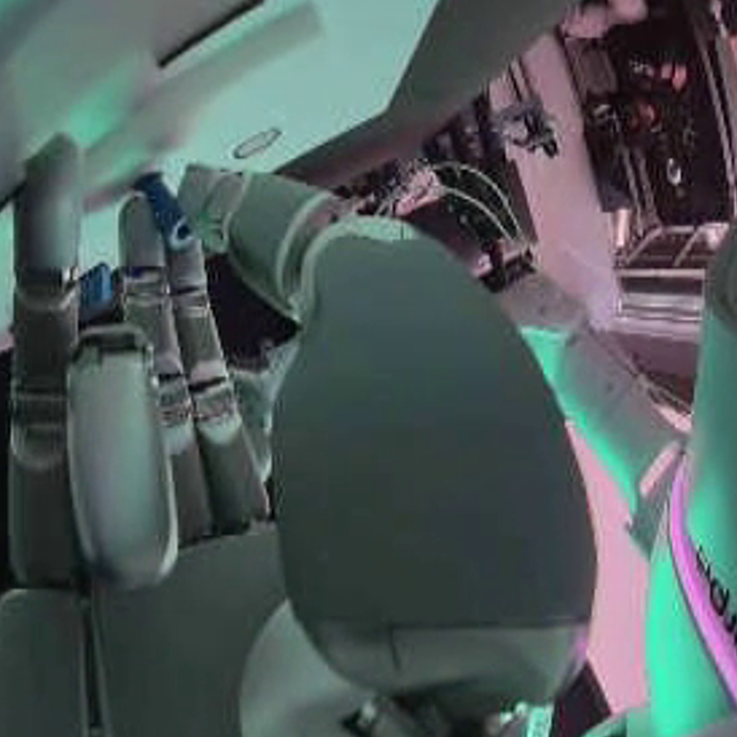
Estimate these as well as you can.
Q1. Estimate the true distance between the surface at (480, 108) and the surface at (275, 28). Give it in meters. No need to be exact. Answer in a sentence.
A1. The direct distance between the surface at (480, 108) and the surface at (275, 28) works out to 0.61 meters.

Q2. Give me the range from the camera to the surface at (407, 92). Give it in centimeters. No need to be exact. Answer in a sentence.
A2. Looking through the camera, the surface at (407, 92) is about 22 centimeters away.

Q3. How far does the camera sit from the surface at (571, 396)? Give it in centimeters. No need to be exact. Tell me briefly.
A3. The surface at (571, 396) is at a depth of 46 centimeters.

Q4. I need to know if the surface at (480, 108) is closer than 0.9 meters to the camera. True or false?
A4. true

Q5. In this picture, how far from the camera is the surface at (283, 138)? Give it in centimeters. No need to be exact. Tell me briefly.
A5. The surface at (283, 138) is at a depth of 17 centimeters.

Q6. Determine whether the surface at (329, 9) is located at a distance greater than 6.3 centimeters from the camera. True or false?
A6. true

